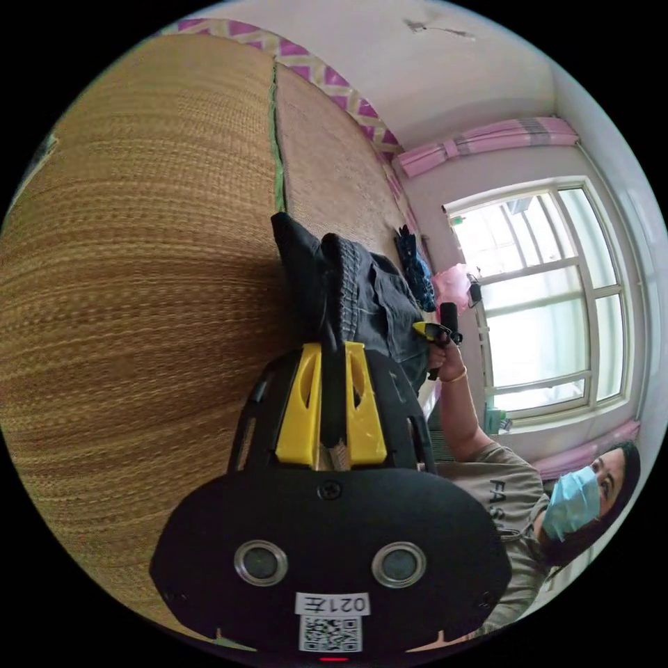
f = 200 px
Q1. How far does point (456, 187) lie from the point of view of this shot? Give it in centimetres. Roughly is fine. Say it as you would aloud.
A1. One hundred forty-one centimetres

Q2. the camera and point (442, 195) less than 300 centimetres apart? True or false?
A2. True

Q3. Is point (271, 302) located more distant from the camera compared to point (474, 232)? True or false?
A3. False

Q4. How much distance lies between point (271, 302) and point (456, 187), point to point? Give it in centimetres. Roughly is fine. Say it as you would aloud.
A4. Two hundred thirty centimetres

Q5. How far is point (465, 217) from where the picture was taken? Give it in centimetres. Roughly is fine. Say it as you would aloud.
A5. One hundred fifty-two centimetres

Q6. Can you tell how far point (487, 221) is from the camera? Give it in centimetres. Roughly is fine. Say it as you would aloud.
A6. One hundred forty-two centimetres

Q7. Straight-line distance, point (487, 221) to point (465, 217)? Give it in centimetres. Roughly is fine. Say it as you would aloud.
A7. Twenty-five centimetres

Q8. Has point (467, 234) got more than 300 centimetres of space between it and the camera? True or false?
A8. False

